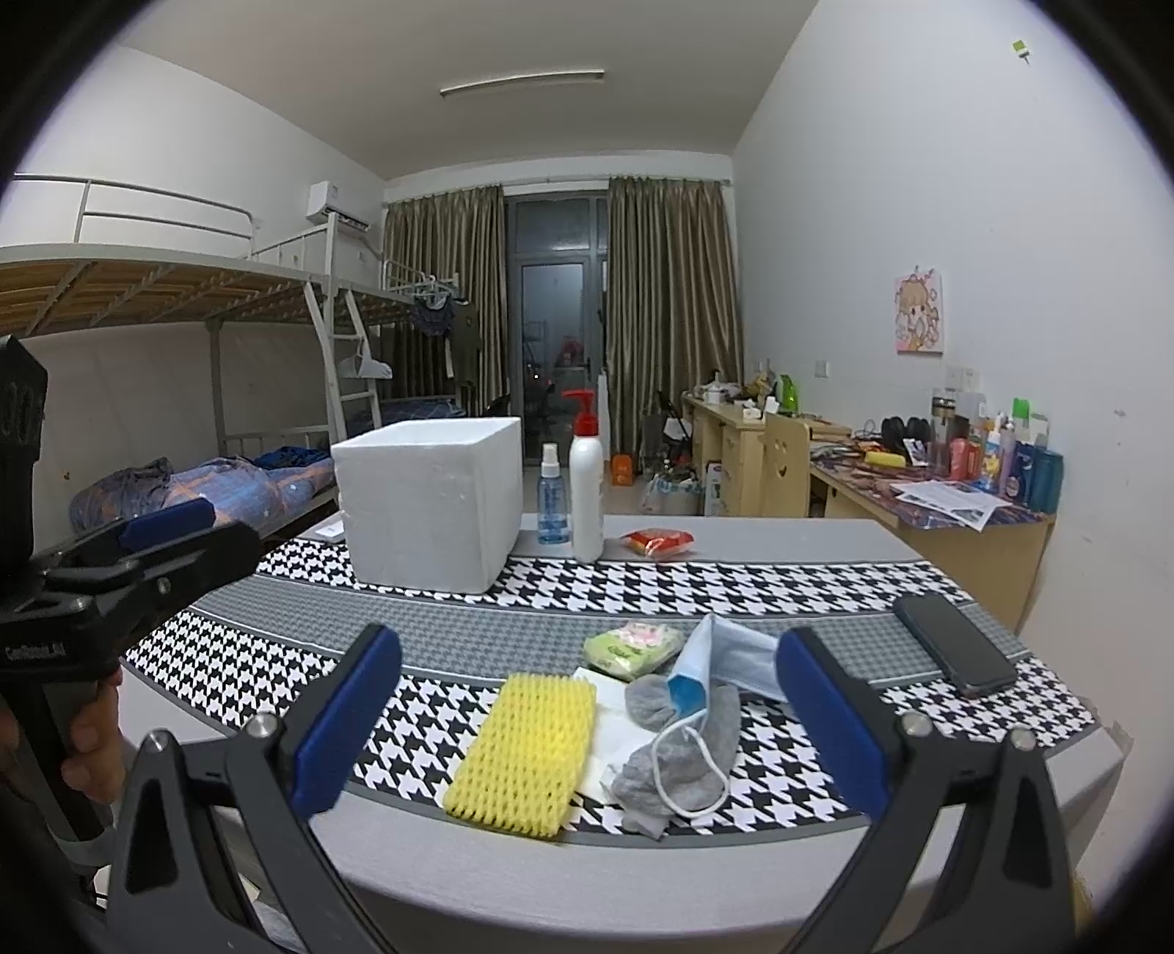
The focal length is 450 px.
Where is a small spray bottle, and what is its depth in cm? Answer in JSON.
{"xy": [552, 497], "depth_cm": 58.1}
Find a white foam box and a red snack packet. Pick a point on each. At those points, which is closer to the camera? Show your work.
White foam box: pixel (433, 503), depth ~ 42.8 cm
Red snack packet: pixel (660, 544), depth ~ 53.3 cm
Compare the depths: 42.8 < 53.3
Closer: white foam box
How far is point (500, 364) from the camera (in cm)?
391.7
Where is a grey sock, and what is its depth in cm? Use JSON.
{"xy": [677, 750], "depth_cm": 21.6}
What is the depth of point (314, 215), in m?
2.516
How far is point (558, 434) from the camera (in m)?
4.273
